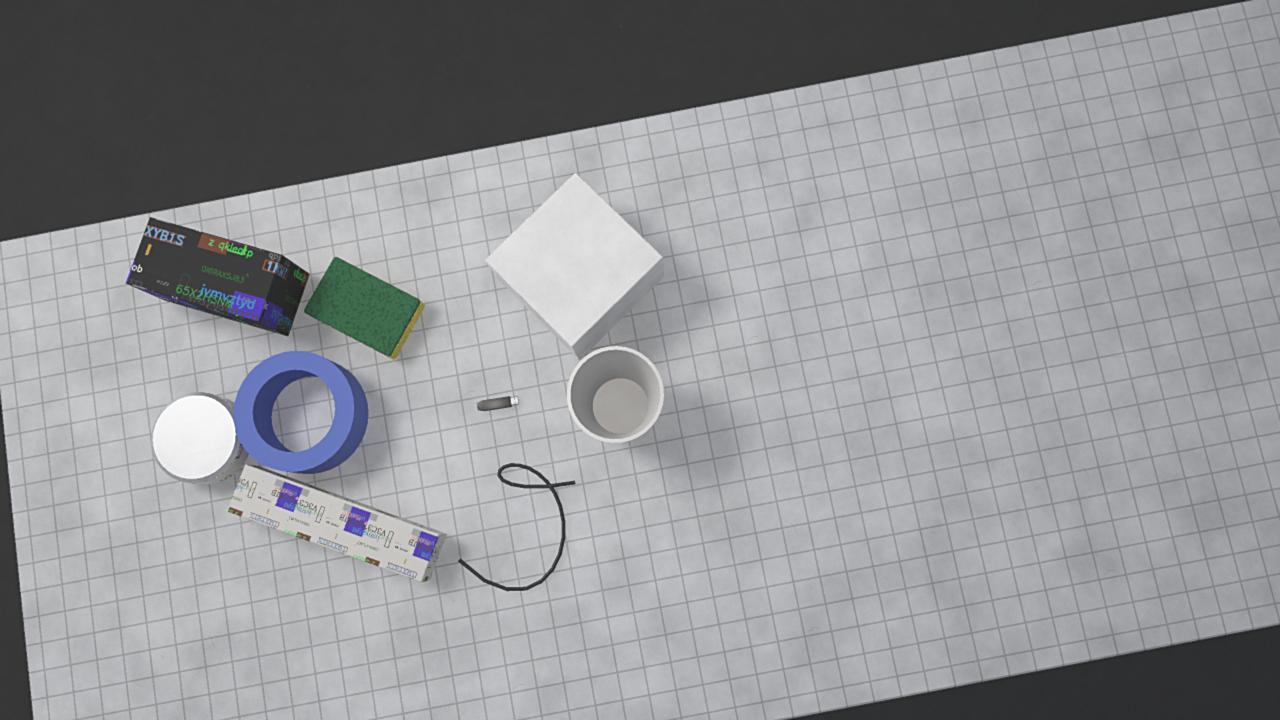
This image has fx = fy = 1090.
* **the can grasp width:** 7.7 cm
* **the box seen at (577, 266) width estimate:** 12.4 cm
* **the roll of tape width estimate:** 11.9 cm
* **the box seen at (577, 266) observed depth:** 97.6 cm
